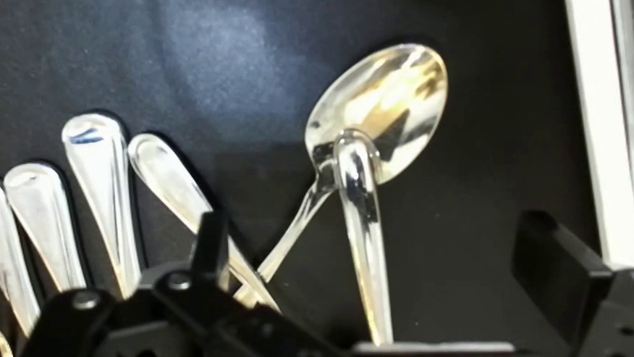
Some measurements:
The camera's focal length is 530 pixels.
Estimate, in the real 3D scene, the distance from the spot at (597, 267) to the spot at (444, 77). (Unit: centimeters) Looks like 8.0 centimetres.
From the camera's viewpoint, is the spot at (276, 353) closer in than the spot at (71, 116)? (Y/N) Y
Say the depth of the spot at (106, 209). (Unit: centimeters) Its depth is about 20.0 centimetres.
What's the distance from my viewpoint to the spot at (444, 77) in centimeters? Somewhere near 18.5 centimetres.
